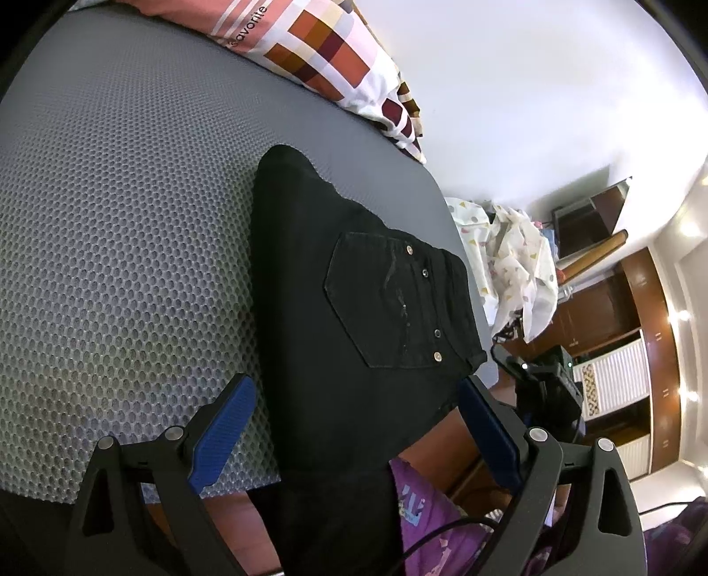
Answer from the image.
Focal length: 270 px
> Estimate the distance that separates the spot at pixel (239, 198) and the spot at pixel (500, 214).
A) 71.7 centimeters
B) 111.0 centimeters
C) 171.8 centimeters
B) 111.0 centimeters
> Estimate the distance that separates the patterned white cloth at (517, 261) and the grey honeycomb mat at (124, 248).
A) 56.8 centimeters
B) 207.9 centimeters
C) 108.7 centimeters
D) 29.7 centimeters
C) 108.7 centimeters
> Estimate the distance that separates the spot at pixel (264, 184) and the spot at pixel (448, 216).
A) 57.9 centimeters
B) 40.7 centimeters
A) 57.9 centimeters
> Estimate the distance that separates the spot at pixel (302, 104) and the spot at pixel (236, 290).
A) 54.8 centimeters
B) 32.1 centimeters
B) 32.1 centimeters
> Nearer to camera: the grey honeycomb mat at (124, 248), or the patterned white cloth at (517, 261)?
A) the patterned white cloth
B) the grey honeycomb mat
B) the grey honeycomb mat
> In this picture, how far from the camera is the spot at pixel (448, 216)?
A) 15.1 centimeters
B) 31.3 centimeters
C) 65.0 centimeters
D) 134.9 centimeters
C) 65.0 centimeters
